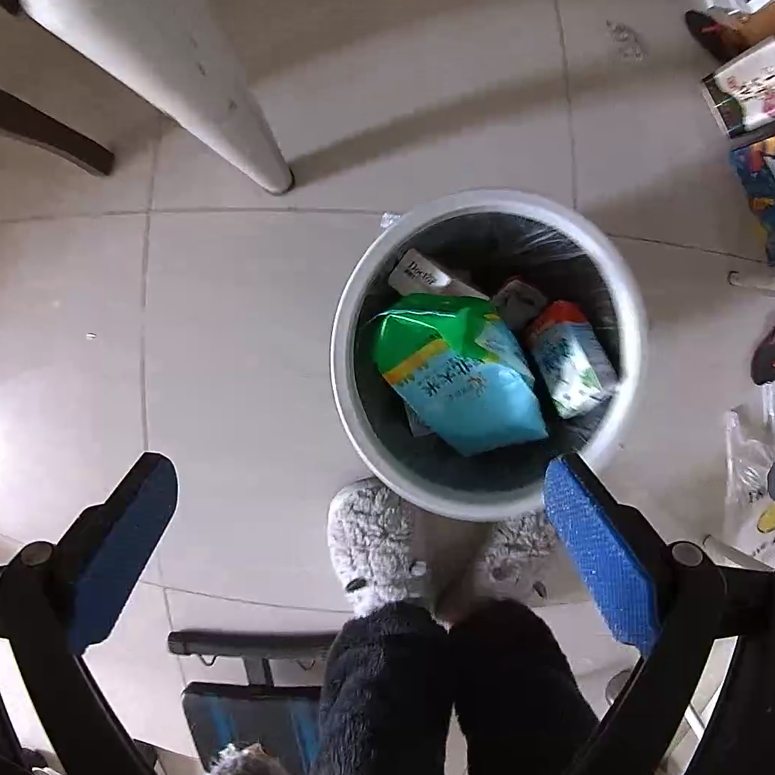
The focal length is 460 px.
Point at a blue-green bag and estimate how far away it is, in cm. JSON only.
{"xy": [458, 378], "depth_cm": 34.8}
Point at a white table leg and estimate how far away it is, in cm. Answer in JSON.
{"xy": [203, 63], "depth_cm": 21.7}
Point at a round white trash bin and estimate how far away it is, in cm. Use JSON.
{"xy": [630, 295], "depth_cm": 30.8}
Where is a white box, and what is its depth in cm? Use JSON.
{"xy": [420, 272], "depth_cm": 34.1}
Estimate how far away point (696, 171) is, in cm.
55.2
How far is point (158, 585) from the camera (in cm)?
61.7
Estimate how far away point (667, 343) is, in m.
0.57
